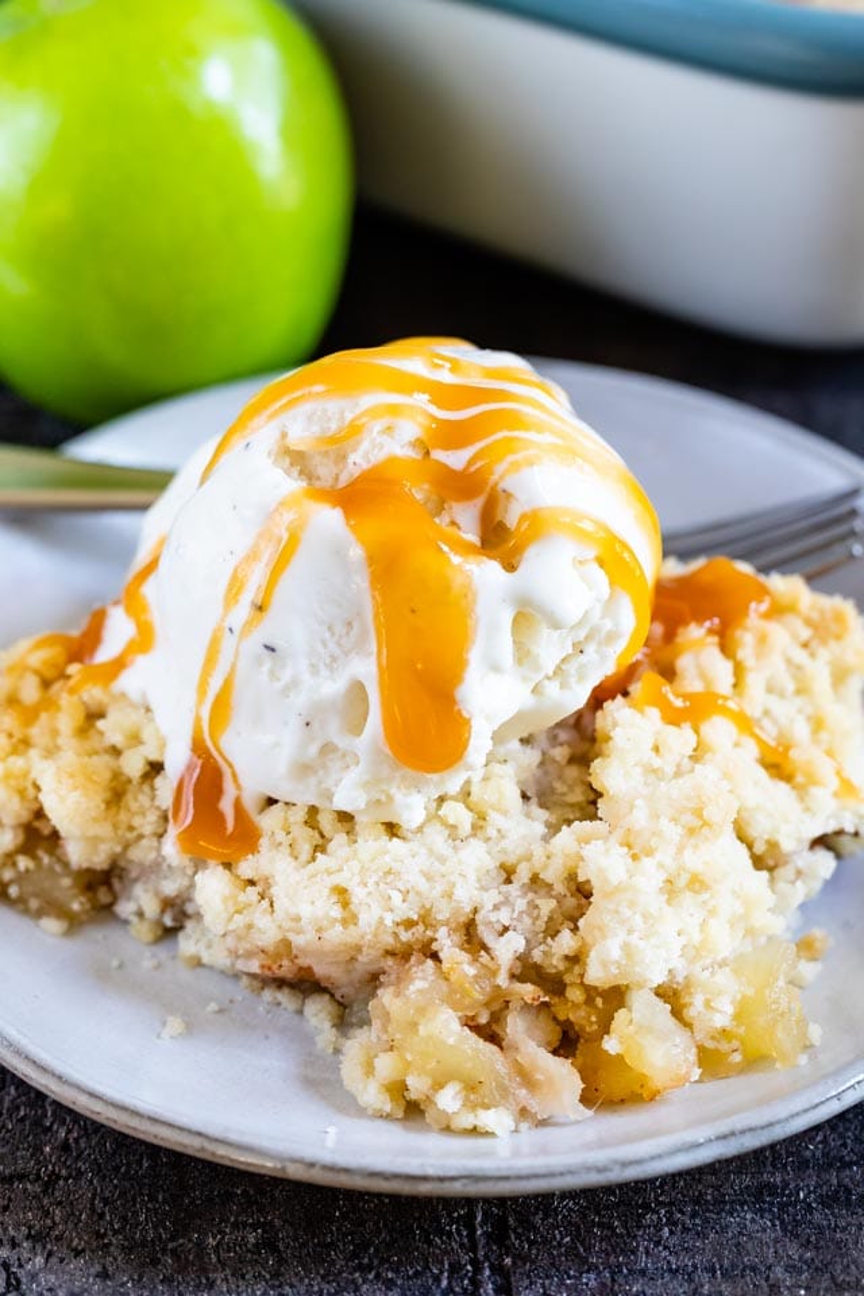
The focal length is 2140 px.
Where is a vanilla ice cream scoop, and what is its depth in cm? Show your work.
Pixel: (377, 586)
Opposite edges: (162, 728), (604, 444)
Apparent size = sqrt((604 - 162)^2 + (728 - 444)^2) = 525 px
Physical size ≈ 6.3 cm
Depth = focal length * physical size / apparent size = 2140 * 6.3 / 525 = 25.7 cm
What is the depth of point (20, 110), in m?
0.33
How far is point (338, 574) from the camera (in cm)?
25.0
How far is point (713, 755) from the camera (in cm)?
26.6
